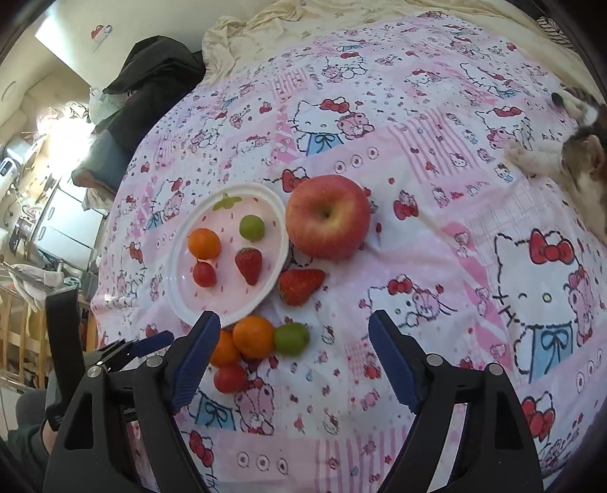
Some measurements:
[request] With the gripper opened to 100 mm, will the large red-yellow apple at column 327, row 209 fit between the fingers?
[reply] Yes.
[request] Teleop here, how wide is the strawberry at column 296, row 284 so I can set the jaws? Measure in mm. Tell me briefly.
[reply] Maybe 38 mm.
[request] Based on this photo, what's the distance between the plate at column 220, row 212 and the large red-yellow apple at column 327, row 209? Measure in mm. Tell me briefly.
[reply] Approximately 190 mm.
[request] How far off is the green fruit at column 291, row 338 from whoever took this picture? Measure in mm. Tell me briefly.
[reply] 195 mm from the camera.
